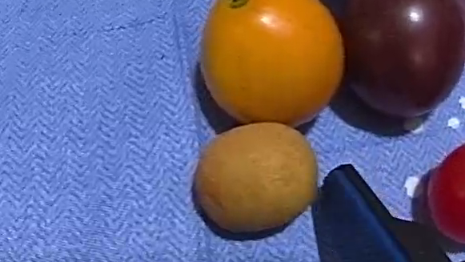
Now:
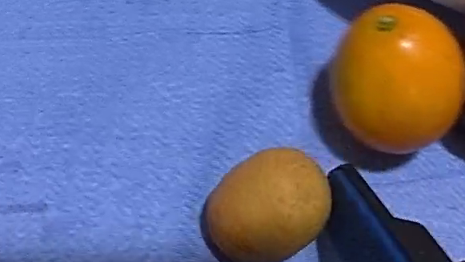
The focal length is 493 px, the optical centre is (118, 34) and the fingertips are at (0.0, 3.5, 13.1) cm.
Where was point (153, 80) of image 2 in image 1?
[41, 81]
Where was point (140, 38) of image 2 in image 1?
[30, 44]
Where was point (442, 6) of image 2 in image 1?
out of view
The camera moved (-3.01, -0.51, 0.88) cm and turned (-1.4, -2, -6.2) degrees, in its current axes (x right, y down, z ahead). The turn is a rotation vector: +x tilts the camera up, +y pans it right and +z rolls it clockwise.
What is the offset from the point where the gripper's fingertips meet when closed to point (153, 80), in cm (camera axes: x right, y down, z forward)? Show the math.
Same point in image 1: (41, 81)
Lens distortion: small
Without the rotation = (41, 81) rotated by (1.4, 2, 6.2) degrees = (55, 61)
Disparity in x = 55 - 153 = -98 px
Pixels from centre = 55 - 118 = -63 px
Depth = (focal length * move right - pixels from centre * move ahead) / disparity = (493 * (-3.01) - (-63) * 0.88) / (-98) = (-1483.93 - (-55.44)) / (-98) = -1428.49 / (-98) = 14.6 cm
Right of the camera = (x - centre x) * depth / focal length = (153 - 118) * 14.6 / 493 = 1.0 cm
Down from the camera = (y - centre y) * depth / focal length = (80 - 34) * 14.6 / 493 = 1.4 cm
Offset = (right, down, depth) - fingertips = (1.0, 1.4, 14.6) - (0.0, 3.5, 13.1) = (1.0, -2.1, 1.5) cm
Between the fingers? no
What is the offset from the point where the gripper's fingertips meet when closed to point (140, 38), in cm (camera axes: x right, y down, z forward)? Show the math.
Same point in image 1: (30, 44)
Lens distortion: small
Without the rotation = (30, 44) rotated by (1.4, 2, 6.2) degrees = (48, 23)
Disparity in x = 48 - 140 = -92 px
Pixels from centre = 48 - 118 = -70 px
Depth = (focal length * move right - pixels from centre * move ahead) / disparity = (493 * (-3.01) - (-70) * 0.88) / (-92) = (-1483.93 - (-61.6)) / (-92) = -1422.33 / (-92) = 15.5 cm
Right of the camera = (x - centre x) * depth / focal length = (140 - 118) * 15.5 / 493 = 0.7 cm
Down from the camera = (y - centre y) * depth / focal length = (38 - 34) * 15.5 / 493 = 0.1 cm
Offset = (right, down, depth) - fingertips = (0.7, 0.1, 15.5) - (0.0, 3.5, 13.1) = (0.7, -3.4, 2.4) cm
Between the fingers? no
